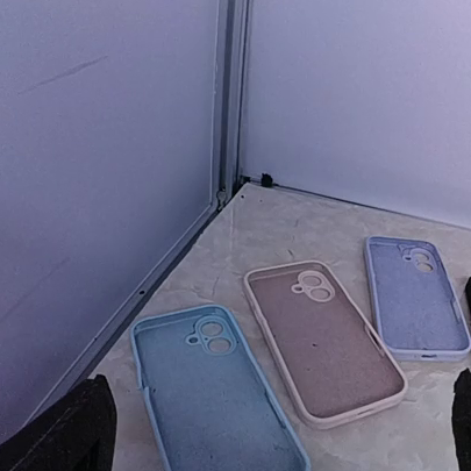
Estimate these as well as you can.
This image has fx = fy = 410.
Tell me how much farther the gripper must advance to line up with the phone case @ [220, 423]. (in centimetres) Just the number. 8
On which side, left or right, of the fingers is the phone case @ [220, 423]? left
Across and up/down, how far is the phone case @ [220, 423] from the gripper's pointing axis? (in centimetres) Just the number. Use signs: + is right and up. (-3, -13)
